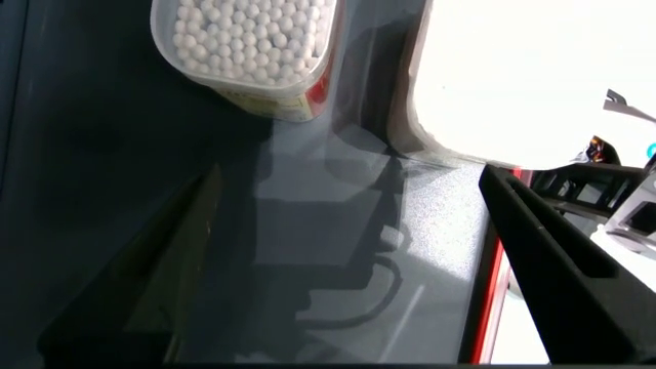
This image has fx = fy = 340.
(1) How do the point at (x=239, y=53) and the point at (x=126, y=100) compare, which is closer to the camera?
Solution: The point at (x=239, y=53).
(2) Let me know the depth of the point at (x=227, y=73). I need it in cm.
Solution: Approximately 11.1 cm.
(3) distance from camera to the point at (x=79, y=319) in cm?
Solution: Approximately 6.7 cm.
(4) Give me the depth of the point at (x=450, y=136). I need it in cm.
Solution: Approximately 11.0 cm.
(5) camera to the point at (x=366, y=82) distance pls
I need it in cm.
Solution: Approximately 18.9 cm.
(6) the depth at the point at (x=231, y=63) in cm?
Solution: Approximately 11.1 cm.
